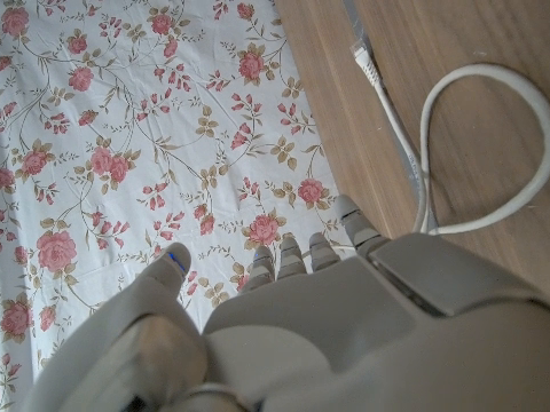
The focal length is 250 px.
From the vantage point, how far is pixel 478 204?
0.629ft

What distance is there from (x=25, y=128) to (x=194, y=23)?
463mm

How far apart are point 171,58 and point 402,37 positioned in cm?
53.8

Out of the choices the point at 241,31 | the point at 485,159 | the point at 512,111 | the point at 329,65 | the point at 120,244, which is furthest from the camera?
the point at 241,31

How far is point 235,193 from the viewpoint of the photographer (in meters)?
0.525

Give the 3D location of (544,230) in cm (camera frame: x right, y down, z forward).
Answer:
(14.4, 1.3, 15.3)

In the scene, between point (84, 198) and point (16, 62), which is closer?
point (84, 198)

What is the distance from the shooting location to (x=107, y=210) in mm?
524

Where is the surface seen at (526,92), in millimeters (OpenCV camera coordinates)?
(120, -50, 138)

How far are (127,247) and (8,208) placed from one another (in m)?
0.330

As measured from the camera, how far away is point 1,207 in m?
0.537

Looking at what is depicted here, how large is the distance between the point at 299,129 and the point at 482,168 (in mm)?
393

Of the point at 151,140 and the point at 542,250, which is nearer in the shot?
the point at 542,250

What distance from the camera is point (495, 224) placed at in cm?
18.3

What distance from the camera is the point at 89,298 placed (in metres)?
0.489

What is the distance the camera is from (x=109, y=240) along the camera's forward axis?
511mm

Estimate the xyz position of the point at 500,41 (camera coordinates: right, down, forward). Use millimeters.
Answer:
(114, -77, 146)

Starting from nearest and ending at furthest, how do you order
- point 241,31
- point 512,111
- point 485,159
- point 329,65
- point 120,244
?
point 512,111
point 485,159
point 329,65
point 120,244
point 241,31

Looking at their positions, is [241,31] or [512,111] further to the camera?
[241,31]

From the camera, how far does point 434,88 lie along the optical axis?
0.614 ft

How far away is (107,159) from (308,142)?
0.449 meters

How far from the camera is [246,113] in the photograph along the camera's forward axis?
0.551 meters

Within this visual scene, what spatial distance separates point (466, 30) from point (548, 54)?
1.82 inches
